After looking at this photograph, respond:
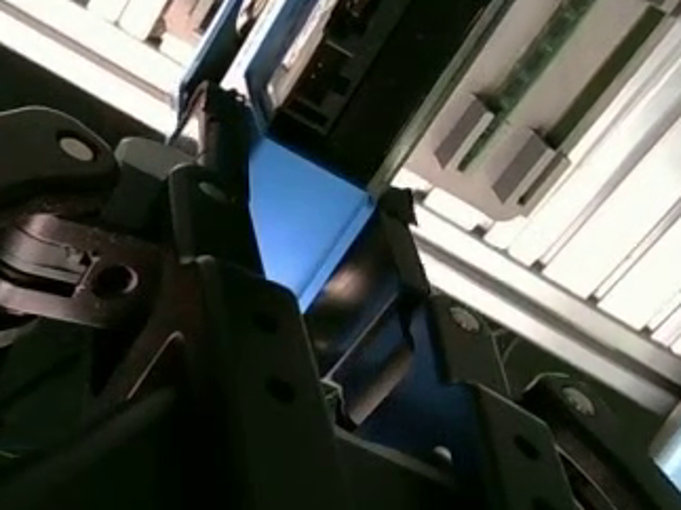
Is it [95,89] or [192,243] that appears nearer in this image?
[192,243]

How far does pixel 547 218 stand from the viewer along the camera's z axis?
45.9cm

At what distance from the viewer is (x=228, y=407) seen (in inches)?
3.08

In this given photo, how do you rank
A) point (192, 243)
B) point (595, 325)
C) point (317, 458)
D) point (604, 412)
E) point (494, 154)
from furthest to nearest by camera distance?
point (595, 325)
point (494, 154)
point (604, 412)
point (192, 243)
point (317, 458)

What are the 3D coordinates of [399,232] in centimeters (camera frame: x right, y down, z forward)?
(0.9, -0.4, 14.1)

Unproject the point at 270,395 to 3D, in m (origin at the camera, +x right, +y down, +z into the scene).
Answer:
(-0.007, 0.014, 0.083)

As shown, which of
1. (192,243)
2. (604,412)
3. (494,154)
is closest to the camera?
(192,243)

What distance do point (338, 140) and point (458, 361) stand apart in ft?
0.140

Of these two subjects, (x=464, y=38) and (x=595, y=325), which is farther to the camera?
(x=595, y=325)

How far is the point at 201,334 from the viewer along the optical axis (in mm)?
88

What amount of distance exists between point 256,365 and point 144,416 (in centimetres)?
1.2

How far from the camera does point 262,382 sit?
0.273 feet

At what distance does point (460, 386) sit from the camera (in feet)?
0.348

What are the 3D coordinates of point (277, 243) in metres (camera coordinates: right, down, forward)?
(-0.010, -0.002, 0.136)

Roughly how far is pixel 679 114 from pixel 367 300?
354 mm

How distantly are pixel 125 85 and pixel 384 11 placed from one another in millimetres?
292

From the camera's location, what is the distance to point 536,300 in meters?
0.484

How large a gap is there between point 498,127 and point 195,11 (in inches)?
5.86

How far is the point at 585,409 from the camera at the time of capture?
12.4 cm

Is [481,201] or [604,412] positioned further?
[481,201]

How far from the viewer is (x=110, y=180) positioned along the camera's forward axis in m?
0.108

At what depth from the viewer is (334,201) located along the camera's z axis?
134mm

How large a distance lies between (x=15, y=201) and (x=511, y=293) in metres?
0.411
